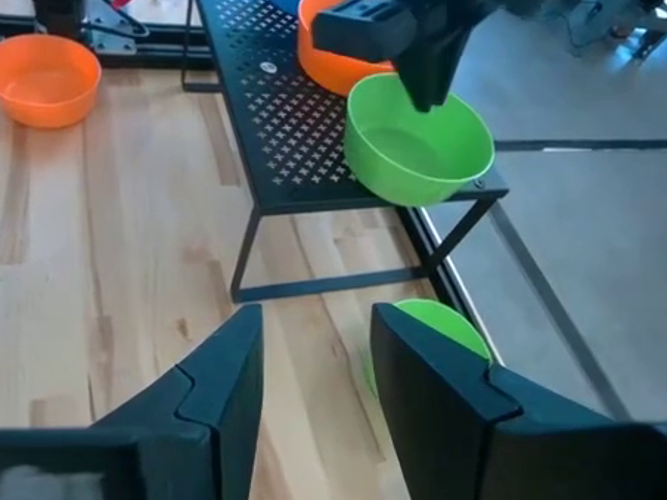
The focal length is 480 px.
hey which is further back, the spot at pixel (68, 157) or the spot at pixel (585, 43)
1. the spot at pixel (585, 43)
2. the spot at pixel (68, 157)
1
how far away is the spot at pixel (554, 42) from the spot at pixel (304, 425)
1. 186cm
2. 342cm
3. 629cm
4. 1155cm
2
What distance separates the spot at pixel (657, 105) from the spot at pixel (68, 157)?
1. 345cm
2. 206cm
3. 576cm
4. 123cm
1
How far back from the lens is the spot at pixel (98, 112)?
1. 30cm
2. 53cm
2
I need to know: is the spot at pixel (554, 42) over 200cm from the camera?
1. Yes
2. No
1
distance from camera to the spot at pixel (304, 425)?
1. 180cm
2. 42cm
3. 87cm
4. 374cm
2
